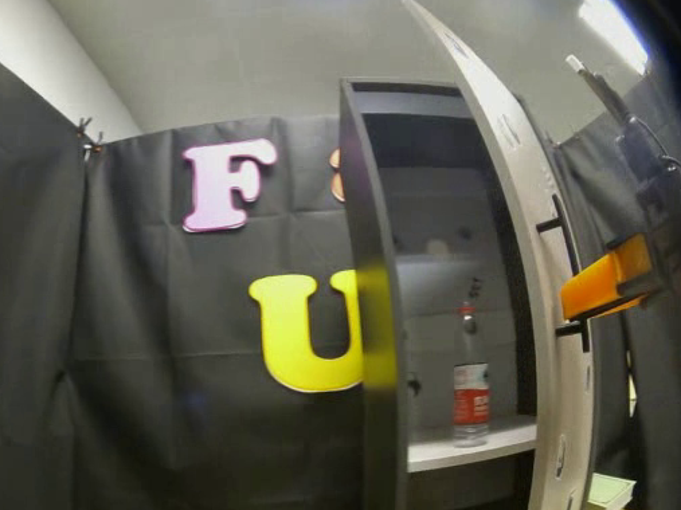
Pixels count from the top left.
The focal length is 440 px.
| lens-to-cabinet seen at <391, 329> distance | 515 millimetres |
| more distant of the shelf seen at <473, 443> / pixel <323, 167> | Pixel <323, 167> |
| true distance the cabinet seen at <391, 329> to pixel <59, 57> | 2376 millimetres |
